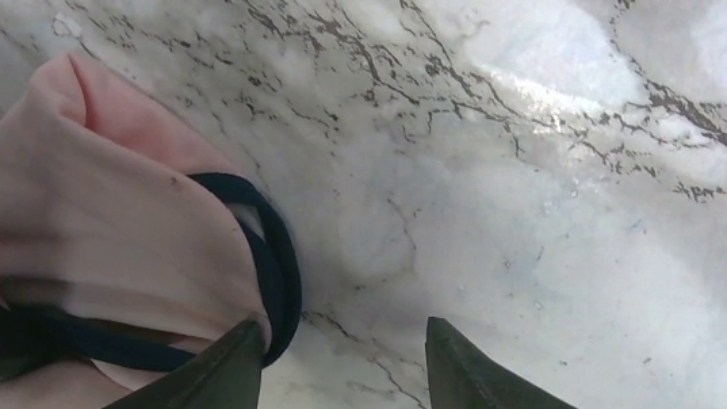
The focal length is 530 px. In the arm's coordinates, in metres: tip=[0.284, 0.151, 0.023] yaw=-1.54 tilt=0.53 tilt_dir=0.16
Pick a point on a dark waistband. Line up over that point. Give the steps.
Dark waistband: at (276, 272)
Going straight down, the gripper lands at: (345, 315)
Offset right in the image ≈ -0.018 m
Offset up in the image ≈ 0.017 m
Image right, in the arm's axes = (cos(yaw), sin(yaw)) = (cos(-1.54), sin(-1.54)) = (0.031, -1.000)
Image up, in the arm's axes = (-sin(yaw), cos(yaw)) = (1.000, 0.031)
Move = offset right · image right + offset up · image up = -0.018 · (0.031, -1.000) + 0.017 · (1.000, 0.031) = (0.016, 0.019) m
Target = tip + move = (0.284, 0.151) + (0.016, 0.019) = (0.300, 0.170) m
Distance to move = √(0.016² + 0.019²) = 0.025 m
Lined up already (within 0.02 m)? 0.025 ≥ 0.02, so no
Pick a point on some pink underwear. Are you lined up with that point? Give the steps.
Pink underwear: at (90, 222)
Going straight down, the gripper lands at: (345, 315)
Offset right in the image ≈ -0.066 m
Offset up in the image ≈ 0.032 m
Image right, in the arm's axes = (cos(yaw), sin(yaw)) = (cos(-1.54), sin(-1.54)) = (0.031, -1.000)
Image up, in the arm's axes = (-sin(yaw), cos(yaw)) = (1.000, 0.031)
Move = offset right · image right + offset up · image up = -0.066 · (0.031, -1.000) + 0.032 · (1.000, 0.031) = (0.030, 0.067) m
Target = tip + move = (0.284, 0.151) + (0.030, 0.067) = (0.314, 0.218) m
Distance to move = √(0.030² + 0.067²) = 0.073 m
Lined up (within 0.02 m)? 0.073 ≥ 0.02, so no
